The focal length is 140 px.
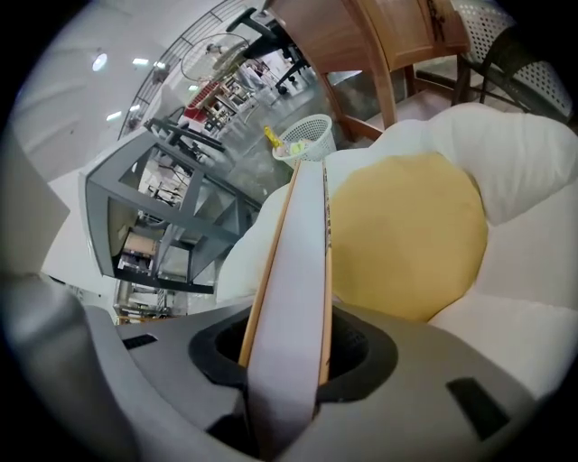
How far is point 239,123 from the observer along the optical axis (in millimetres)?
1269

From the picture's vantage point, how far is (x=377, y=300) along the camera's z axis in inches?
7.70

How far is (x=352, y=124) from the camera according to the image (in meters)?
0.521

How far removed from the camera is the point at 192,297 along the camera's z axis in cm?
126.3

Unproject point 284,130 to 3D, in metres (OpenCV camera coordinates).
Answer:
(-0.030, -0.507, 0.594)

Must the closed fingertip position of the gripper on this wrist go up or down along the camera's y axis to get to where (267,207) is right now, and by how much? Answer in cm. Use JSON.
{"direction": "up", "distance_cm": 13.7}

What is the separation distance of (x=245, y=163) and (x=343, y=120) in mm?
560

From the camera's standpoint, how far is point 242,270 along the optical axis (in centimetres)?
33.0

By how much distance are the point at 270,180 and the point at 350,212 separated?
650mm

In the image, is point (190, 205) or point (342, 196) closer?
point (342, 196)

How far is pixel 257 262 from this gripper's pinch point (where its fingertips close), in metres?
0.238

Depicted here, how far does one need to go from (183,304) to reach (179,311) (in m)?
0.162

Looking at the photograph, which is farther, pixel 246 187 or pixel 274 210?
pixel 246 187

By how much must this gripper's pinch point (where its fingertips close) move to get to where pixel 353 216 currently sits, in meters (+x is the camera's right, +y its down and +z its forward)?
(0.138, -0.086, 0.165)

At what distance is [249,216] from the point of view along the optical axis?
0.879 metres

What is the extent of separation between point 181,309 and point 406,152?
2.301 m

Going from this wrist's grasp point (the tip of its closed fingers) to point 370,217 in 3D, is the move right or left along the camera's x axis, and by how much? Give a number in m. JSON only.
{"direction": "right", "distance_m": 0.164}

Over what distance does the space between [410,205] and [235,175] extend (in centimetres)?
78.0

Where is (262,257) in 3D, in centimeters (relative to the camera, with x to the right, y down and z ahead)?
(-7.1, 6.5, 33.5)

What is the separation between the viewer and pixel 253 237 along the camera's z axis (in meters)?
0.387

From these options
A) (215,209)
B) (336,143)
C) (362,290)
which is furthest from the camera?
(215,209)

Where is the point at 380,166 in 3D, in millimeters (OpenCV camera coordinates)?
(218, -159, 281)

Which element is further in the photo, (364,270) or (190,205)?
(190,205)

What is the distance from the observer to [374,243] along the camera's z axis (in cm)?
22.8

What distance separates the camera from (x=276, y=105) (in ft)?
2.530

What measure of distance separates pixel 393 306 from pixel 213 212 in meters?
0.969

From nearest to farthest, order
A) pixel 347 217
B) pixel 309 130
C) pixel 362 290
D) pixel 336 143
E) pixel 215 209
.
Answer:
pixel 362 290 → pixel 347 217 → pixel 309 130 → pixel 336 143 → pixel 215 209
